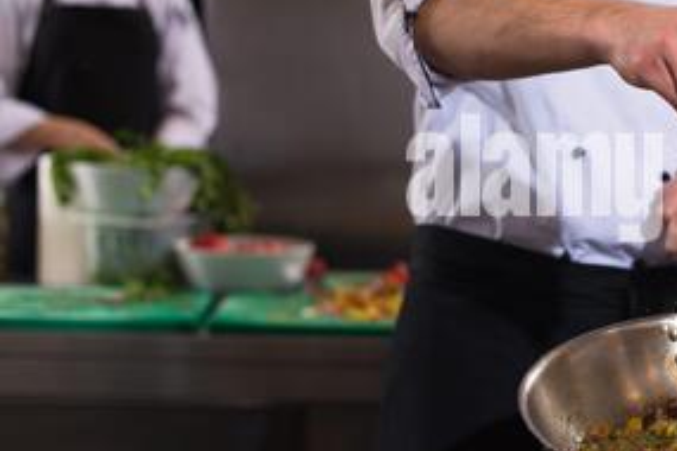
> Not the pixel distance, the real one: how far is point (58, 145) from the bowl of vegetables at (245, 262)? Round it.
0.3 meters.
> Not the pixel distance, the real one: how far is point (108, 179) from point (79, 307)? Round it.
0.2 meters.
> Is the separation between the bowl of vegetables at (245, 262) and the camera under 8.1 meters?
Yes.
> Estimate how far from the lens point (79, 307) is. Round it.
3.4 meters.
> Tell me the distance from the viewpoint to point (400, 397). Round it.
2.7 meters.
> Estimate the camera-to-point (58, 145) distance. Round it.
3.4 meters.
